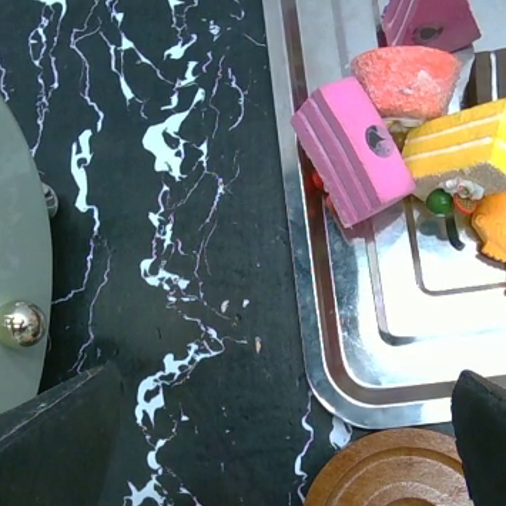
To get the pink sweet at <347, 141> to the silver steel tray at <404, 310>, which way does it have to go in the frame: down or up? down
Which direction should the gripper move sideways to line up with the pink sweet? right
To avoid the silver steel tray at <404, 310>, does the gripper go right or left? left
Would the gripper's fingertips pass the pink sweet on a forward move of 8 in? yes
